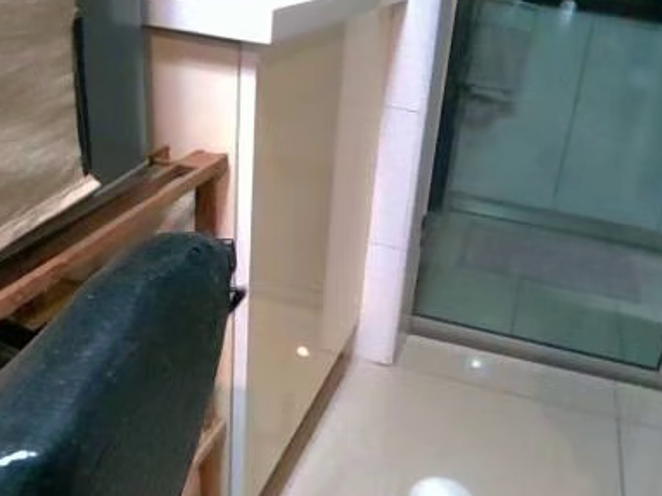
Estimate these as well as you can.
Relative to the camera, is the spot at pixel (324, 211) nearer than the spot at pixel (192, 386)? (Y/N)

N

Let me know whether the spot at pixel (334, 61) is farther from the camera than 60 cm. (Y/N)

Y

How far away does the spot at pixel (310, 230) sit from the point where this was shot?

Approx. 95.8 cm

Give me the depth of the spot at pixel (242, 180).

Approx. 75.6 cm

